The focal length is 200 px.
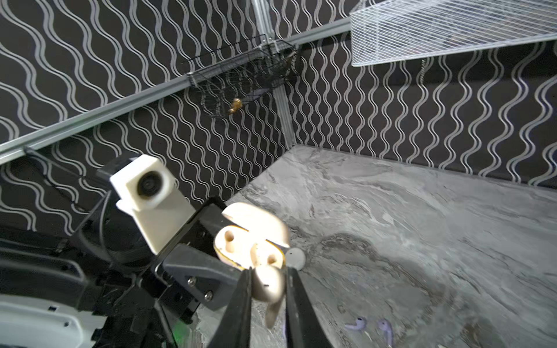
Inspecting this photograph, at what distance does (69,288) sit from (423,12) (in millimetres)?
678

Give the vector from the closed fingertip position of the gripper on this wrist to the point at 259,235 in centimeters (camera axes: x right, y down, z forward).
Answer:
(-0.5, -0.8, 4.0)

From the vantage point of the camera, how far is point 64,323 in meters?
0.240

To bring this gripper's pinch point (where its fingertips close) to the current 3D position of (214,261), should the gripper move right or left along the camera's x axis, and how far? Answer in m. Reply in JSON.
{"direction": "left", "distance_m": 0.039}

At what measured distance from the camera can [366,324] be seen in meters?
0.325

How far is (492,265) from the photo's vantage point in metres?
0.342

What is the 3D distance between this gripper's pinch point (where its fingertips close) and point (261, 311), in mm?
362

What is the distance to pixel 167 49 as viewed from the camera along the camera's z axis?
1.777 ft

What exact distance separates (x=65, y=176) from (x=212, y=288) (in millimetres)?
516

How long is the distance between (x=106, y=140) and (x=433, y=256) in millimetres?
772

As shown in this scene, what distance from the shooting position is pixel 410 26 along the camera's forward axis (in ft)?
1.265

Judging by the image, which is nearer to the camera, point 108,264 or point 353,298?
point 108,264

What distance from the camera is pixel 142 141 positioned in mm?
544

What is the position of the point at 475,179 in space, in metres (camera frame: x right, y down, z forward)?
(0.523, 0.024, 0.490)

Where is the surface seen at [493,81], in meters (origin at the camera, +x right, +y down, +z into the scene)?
(0.495, -0.180, 0.428)

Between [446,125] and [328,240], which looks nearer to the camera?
[328,240]

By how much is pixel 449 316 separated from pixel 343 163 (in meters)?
0.457

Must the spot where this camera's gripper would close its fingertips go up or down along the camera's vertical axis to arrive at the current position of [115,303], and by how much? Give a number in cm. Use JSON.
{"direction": "down", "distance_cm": 10.5}

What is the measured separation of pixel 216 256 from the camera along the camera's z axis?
0.196 m

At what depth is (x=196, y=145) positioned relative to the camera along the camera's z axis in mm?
656

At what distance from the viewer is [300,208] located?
1.902 feet

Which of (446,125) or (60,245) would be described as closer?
(60,245)

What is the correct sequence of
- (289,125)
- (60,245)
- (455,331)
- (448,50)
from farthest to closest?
1. (289,125)
2. (448,50)
3. (455,331)
4. (60,245)

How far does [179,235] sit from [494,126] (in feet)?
2.275

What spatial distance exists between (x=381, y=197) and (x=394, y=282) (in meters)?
0.216

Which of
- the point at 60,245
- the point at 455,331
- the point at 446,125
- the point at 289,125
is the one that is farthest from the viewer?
the point at 289,125

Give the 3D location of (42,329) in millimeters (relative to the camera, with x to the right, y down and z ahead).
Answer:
(-273, 182, 235)
